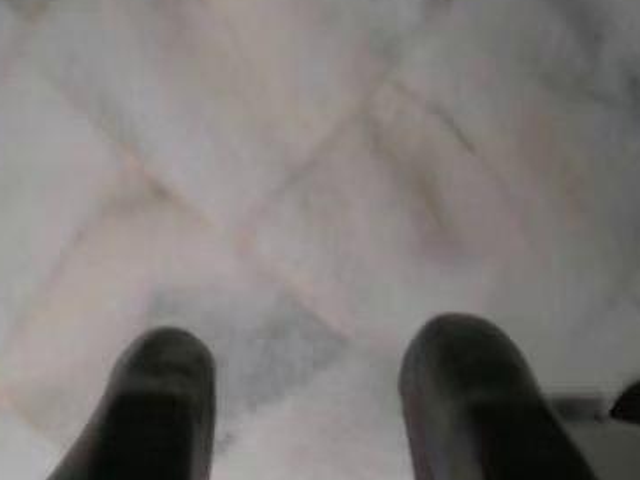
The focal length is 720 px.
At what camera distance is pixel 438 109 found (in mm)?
651

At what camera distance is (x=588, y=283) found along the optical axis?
639mm

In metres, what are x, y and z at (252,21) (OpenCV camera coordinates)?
(-0.061, -0.193, 0.656)

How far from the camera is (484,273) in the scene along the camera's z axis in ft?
2.101

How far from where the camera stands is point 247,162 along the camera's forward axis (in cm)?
64.8

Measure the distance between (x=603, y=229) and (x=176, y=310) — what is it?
38.1cm

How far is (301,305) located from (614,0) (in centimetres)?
37.6

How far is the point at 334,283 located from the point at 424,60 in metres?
0.211

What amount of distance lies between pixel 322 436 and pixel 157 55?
0.374m

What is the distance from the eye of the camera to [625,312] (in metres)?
0.637

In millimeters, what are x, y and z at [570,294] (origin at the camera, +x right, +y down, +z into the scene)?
(217, 49, 639)

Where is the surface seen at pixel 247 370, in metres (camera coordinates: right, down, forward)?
(-0.066, 0.117, 0.633)

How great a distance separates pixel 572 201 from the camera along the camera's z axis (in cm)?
64.5

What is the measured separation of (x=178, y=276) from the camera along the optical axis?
640 mm

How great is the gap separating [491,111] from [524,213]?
0.307 ft

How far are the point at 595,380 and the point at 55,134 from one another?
529 mm

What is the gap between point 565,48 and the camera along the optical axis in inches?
25.79

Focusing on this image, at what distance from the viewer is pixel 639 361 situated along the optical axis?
2.078 ft
